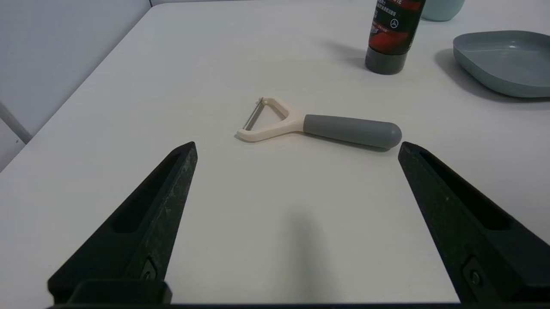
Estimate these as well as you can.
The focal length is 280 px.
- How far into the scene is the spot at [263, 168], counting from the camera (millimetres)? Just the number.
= 233
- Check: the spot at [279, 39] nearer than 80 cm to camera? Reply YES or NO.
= YES
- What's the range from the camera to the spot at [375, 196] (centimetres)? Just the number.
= 20.9
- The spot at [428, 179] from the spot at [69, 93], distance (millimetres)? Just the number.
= 385
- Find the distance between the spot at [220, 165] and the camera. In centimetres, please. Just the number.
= 23.7
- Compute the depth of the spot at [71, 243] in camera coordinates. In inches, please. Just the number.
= 7.5
